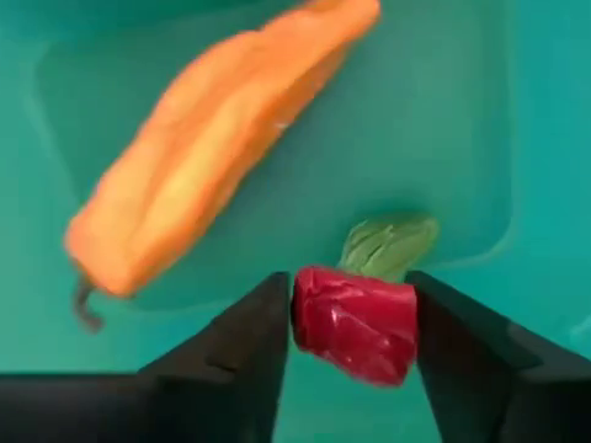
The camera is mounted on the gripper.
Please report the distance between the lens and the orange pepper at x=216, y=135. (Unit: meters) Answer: Roughly 0.119 m
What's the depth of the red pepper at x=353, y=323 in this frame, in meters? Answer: Roughly 0.092 m
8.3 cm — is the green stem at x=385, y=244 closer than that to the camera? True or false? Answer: False
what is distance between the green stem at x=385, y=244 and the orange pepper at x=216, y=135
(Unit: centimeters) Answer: Roughly 7.5 cm
